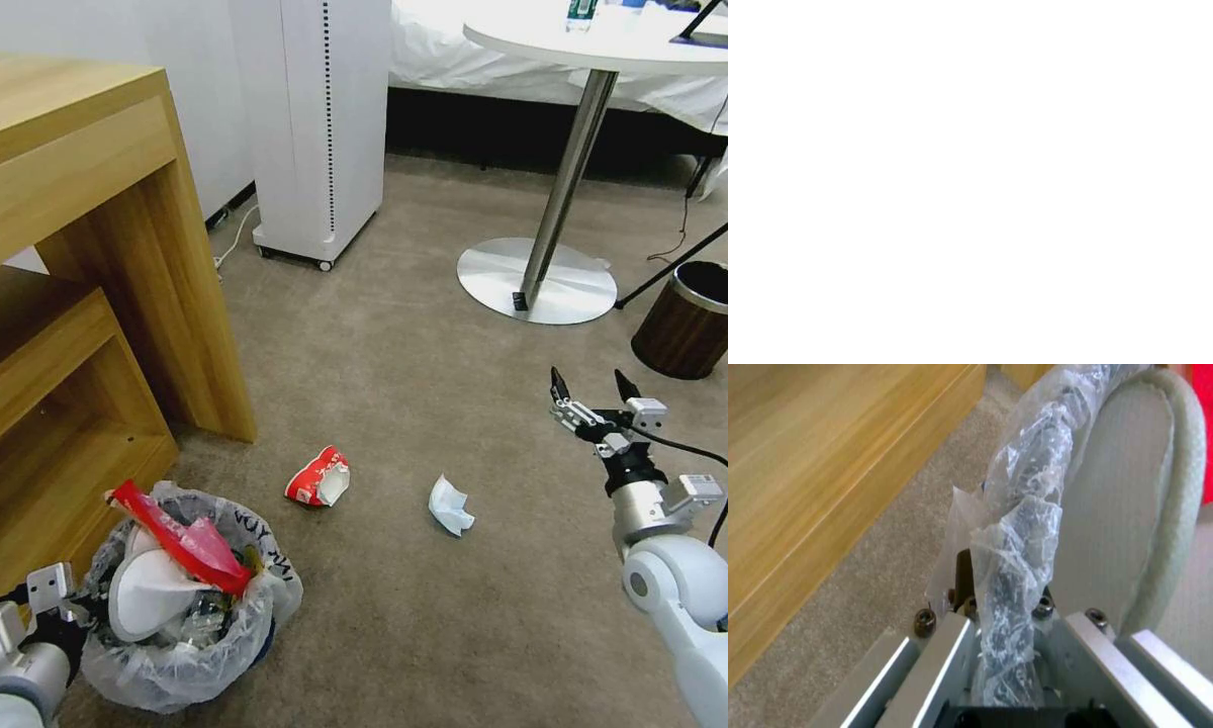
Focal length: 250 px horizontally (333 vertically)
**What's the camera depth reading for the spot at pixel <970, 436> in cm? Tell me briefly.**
The depth is 48.3 cm.

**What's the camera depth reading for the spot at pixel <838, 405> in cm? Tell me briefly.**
The depth is 35.4 cm.

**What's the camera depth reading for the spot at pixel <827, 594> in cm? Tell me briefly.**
The depth is 35.3 cm.

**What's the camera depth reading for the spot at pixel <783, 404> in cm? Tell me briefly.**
The depth is 34.2 cm.

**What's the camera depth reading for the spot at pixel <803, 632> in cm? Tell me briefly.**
The depth is 33.3 cm.

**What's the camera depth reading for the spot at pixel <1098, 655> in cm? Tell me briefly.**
The depth is 7.3 cm.

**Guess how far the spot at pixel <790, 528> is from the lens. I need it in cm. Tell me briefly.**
About 28.7 cm.

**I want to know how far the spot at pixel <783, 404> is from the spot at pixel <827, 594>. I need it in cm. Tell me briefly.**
About 21.1 cm apart.

